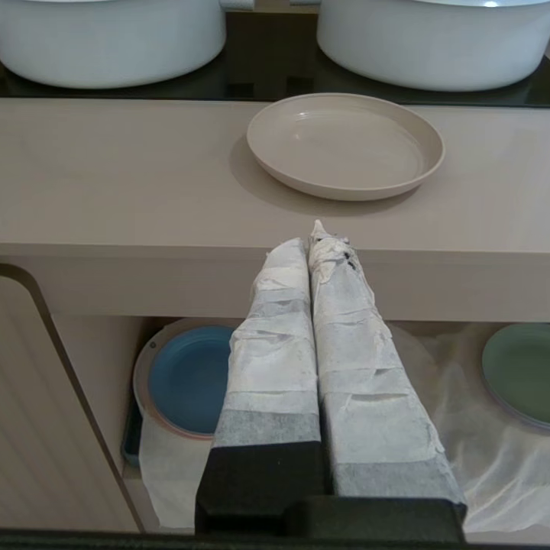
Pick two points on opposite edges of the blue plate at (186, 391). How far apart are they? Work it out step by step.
Physical size ≈ 16.7 cm
Edges: (182, 430), (193, 329)
Size in pixels = √((193 − 182)² + (430 − 329)²) = 102 px
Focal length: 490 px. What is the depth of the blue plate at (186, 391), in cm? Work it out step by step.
Distance from the camera = focal length × physical size / size in pixels = 490 × 16.7 / 102 = 80.2 cm
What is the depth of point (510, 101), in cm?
60.5
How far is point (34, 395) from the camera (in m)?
0.547
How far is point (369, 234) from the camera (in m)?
0.418
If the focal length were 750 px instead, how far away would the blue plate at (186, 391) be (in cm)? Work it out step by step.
Distance from the camera = focal length × physical size / size in pixels = 750 × 16.7 / 102 = 122.8 cm
